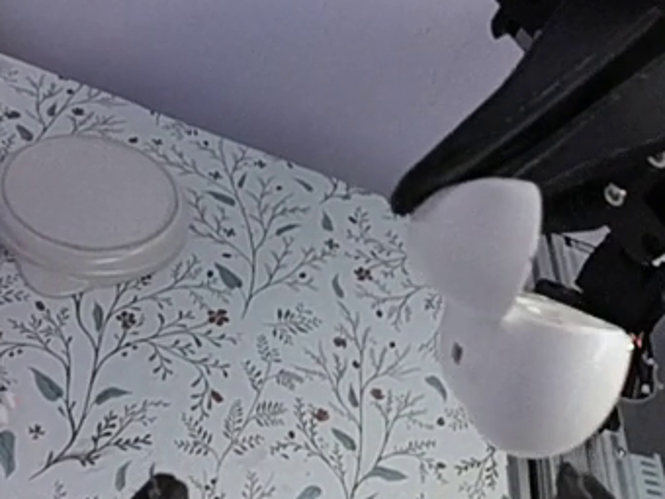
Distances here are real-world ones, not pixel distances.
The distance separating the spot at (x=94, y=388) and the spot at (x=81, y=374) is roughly 0.015 m.
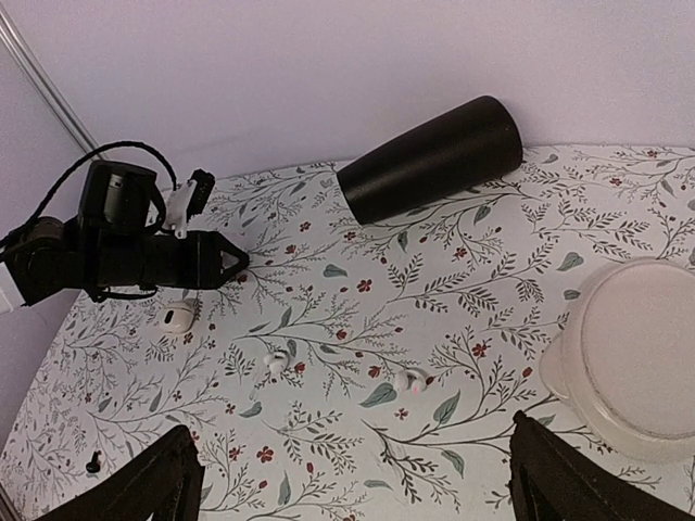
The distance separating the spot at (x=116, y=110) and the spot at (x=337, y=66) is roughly 0.465 m.
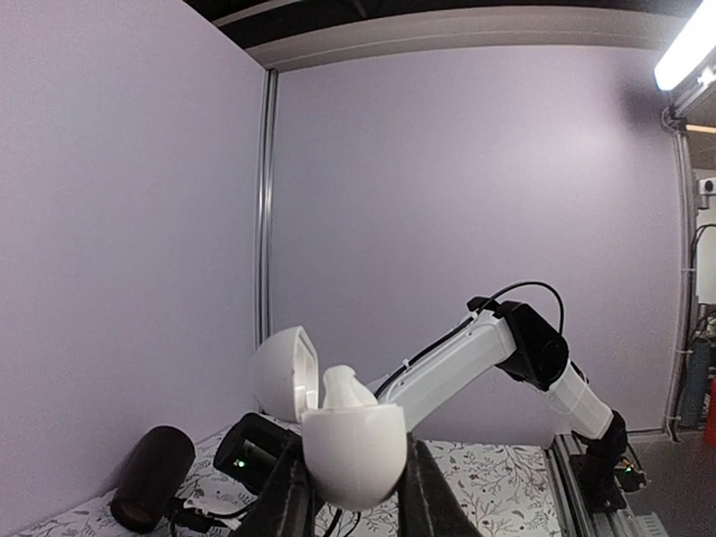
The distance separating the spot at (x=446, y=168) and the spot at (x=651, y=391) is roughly 0.709 m.
